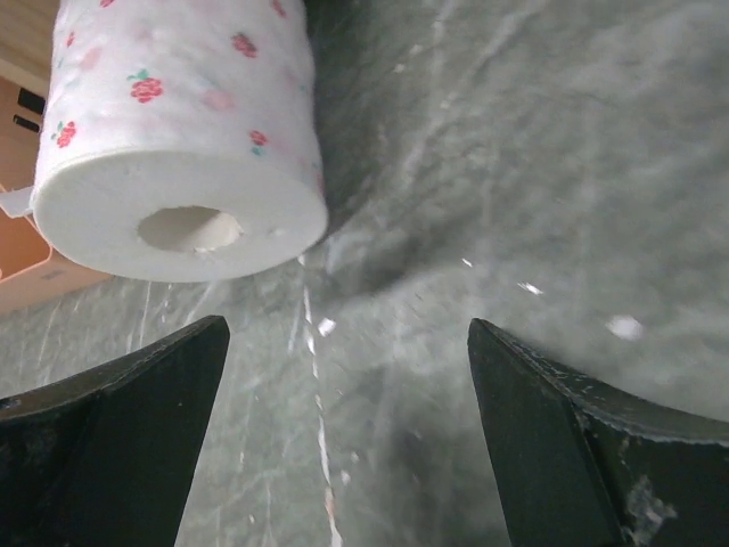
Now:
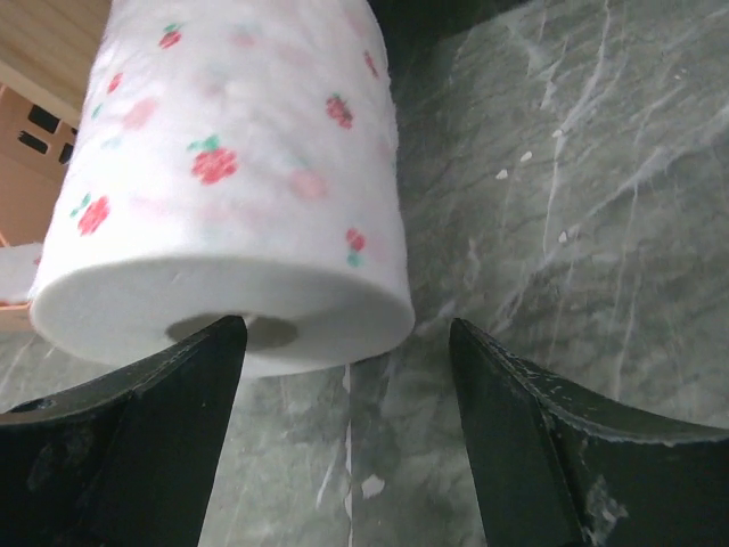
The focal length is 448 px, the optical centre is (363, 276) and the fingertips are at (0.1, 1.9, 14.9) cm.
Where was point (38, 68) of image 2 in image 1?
[19, 55]
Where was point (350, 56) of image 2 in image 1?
[255, 2]
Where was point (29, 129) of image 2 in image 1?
[21, 113]
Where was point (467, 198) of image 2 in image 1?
[374, 94]
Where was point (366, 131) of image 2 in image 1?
[270, 59]
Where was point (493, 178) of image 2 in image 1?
[392, 72]
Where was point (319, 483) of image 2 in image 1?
[289, 336]
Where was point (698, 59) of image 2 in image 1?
out of view
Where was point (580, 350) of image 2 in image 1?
[461, 185]
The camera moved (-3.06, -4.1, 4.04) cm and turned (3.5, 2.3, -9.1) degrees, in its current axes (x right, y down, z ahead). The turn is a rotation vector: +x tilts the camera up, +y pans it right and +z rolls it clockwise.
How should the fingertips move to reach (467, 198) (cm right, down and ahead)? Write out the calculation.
Match in image 1: (374, 94)
Lens distortion: small
Corrected for the turn = (374, 94) rotated by (-3.5, -2.3, 9.1) degrees = (382, 128)
Parallax in x = 382 - 467 = -85 px
Pixels from centre = 382 - 363 = 19 px
Depth = (focal length × move right - pixels from centre × move ahead) / parallax = (448 × (-3.06) - 19 × 4.04) / (-85) = (-1370.88 - 76.76) / (-85) = -1447.64 / (-85) = 17.0 cm
Right of the camera = (x - centre x) × depth / focal length = (467 - 363) × 17.0 / 448 = 3.9 cm
Down from the camera = (y - centre y) × depth / focal length = (198 - 276) × 17.0 / 448 = -3.0 cm
From the fingertips = (right, down, depth) - fingertips = (3.9, -3.0, 17.0) - (0.1, 1.9, 14.9) = (3.8, -4.9, 2.1) cm
Is that point where the fingertips would close? no
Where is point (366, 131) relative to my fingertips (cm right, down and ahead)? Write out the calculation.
Match in image 1: (270, 59)
Lens distortion: small
Corrected for the turn = (270, 59) rotated by (-3.5, -2.3, 9.1) degrees = (287, 77)
Parallax in x = 287 - 366 = -79 px
Pixels from centre = 287 - 363 = -76 px
Depth = (focal length × move right - pixels from centre × move ahead) / parallax = (448 × (-3.06) - (-76) × 4.04) / (-79) = (-1370.88 - (-307.04)) / (-79) = -1063.84 / (-79) = 13.5 cm
Right of the camera = (x - centre x) × depth / focal length = (366 - 363) × 13.5 / 448 = 0.1 cm
Down from the camera = (y - centre y) × depth / focal length = (131 - 276) × 13.5 / 448 = -4.4 cm
From the fingertips = (right, down, depth) - fingertips = (0.1, -4.4, 13.5) - (0.1, 1.9, 14.9) = (0.0, -6.3, -1.4) cm
Is that point where the fingertips would close? no
